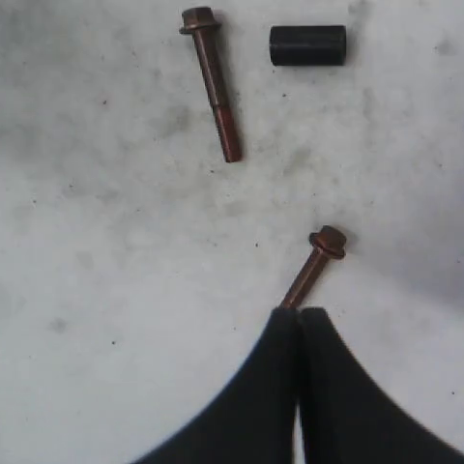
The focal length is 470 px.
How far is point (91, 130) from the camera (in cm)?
25.2
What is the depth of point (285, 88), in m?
0.232
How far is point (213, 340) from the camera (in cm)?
26.6
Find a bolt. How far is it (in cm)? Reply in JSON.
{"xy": [329, 242], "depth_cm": 23.0}
